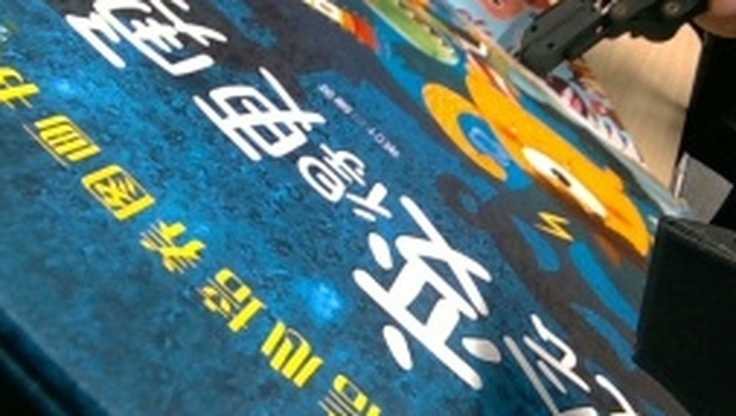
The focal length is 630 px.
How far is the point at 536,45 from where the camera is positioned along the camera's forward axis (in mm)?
307

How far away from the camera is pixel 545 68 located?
31.1cm

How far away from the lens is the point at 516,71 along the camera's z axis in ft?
0.947

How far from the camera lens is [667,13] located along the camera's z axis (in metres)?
0.298

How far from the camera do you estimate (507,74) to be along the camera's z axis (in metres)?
0.276

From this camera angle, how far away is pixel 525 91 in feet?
0.890
